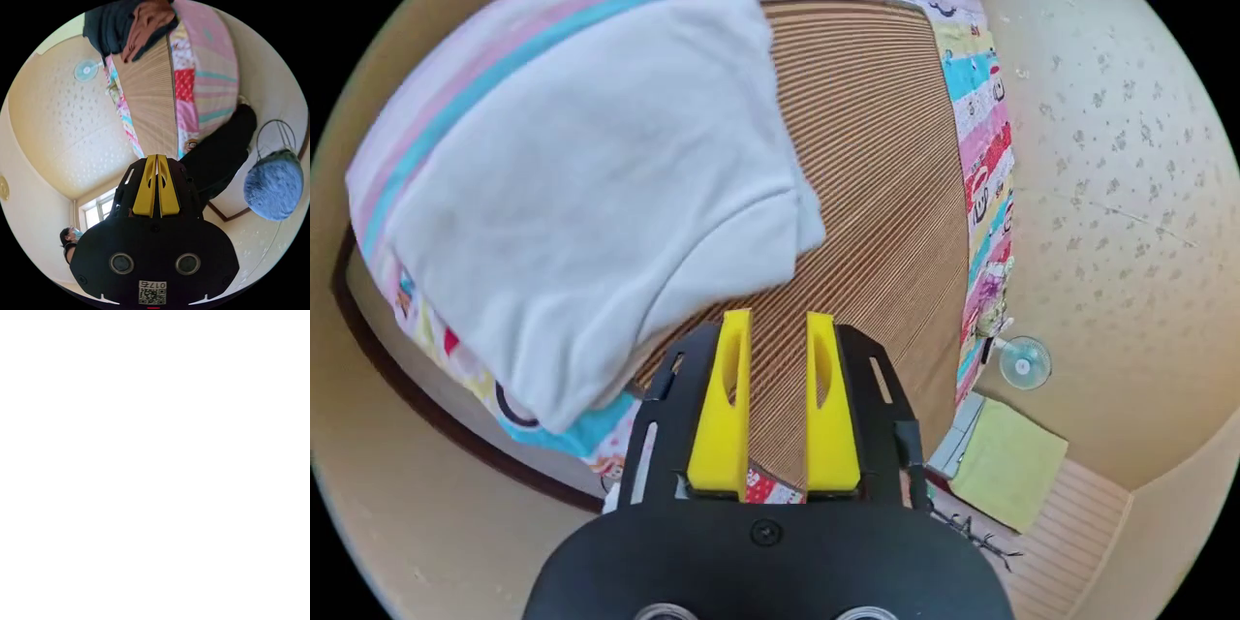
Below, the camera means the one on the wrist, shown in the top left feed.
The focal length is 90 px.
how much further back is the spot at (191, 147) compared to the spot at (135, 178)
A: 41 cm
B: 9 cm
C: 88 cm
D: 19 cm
A: 41 cm

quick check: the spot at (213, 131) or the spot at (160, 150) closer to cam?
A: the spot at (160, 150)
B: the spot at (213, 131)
B: the spot at (213, 131)

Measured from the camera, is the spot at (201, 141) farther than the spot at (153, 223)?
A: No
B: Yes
B: Yes

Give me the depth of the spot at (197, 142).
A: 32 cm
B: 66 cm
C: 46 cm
C: 46 cm

